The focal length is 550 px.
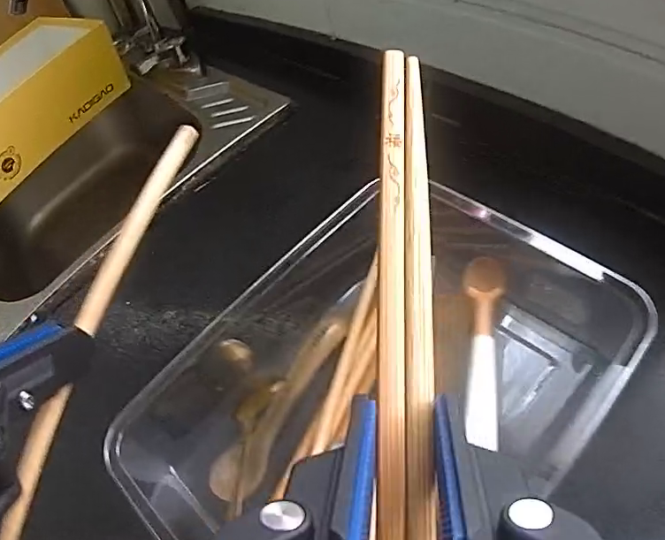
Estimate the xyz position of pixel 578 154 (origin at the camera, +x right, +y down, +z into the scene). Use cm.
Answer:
(18.4, -8.9, 37.4)

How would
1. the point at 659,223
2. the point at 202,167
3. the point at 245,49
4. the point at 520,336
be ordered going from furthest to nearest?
1. the point at 245,49
2. the point at 202,167
3. the point at 659,223
4. the point at 520,336

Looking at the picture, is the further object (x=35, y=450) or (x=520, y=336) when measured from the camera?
(x=520, y=336)

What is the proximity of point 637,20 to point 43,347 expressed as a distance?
14.00 inches

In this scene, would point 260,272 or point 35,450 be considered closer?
point 35,450

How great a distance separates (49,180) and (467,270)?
51.2 cm

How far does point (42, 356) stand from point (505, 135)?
0.381 meters

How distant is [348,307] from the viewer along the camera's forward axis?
358 millimetres

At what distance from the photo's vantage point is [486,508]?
8.0 cm

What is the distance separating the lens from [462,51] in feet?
1.369

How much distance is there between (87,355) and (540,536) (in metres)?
0.166

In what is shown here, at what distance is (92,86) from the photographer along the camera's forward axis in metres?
0.633

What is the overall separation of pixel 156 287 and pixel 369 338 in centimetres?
19.4

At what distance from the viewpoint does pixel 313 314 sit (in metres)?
0.363

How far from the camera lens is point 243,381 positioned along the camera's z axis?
0.345 m

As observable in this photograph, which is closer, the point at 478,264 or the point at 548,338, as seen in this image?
the point at 548,338

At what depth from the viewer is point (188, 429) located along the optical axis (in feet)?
1.081

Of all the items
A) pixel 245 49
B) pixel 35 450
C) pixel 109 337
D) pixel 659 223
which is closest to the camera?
pixel 35 450

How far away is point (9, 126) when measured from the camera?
0.560 metres

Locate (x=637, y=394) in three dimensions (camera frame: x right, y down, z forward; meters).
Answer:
(0.176, 0.073, 0.275)

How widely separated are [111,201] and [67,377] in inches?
15.31

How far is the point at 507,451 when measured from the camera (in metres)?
0.277

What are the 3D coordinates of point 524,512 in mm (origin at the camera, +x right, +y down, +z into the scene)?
(29, 37, 74)
